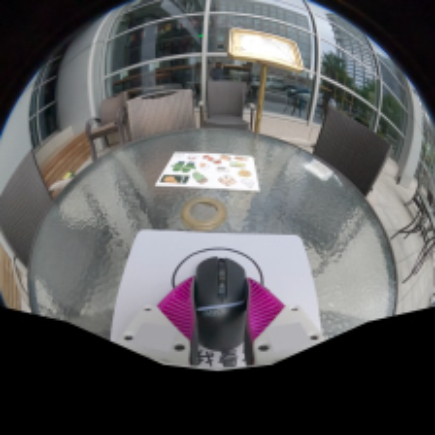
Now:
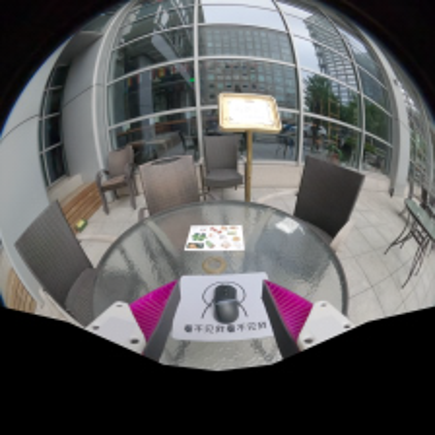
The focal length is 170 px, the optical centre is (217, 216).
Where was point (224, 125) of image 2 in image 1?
[234, 53]
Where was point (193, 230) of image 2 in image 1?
[176, 157]
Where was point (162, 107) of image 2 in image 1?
[165, 56]
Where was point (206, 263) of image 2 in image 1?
[190, 208]
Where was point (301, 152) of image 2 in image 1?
[313, 114]
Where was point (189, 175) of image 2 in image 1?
[185, 110]
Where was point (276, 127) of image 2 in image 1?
[297, 65]
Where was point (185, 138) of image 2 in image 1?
[186, 84]
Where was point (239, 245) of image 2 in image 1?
[250, 183]
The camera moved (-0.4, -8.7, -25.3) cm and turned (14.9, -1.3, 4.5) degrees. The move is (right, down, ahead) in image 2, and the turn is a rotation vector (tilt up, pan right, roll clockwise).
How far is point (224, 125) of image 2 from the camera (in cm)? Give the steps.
Same point in image 1: (234, 53)
Lens distortion: too large to triangulate
Depth ≈ 100.3 cm
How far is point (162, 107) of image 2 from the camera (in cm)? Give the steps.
Same point in image 1: (165, 56)
Lens distortion: too large to triangulate
Depth ≈ 252.1 cm
